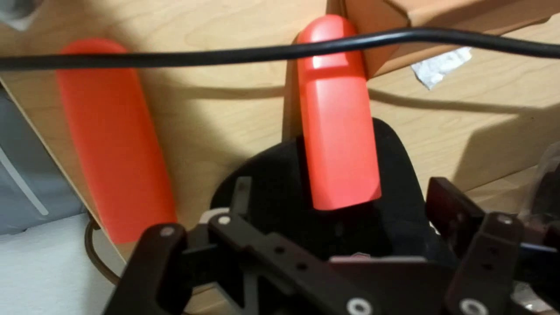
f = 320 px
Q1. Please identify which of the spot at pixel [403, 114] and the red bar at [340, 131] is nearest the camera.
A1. The red bar at [340, 131]

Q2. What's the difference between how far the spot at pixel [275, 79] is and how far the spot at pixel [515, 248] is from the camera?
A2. 104 millimeters

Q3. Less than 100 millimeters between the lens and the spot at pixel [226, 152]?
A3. No

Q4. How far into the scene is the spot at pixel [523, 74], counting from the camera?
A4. 251 millimeters

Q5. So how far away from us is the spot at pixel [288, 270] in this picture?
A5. 83 millimeters

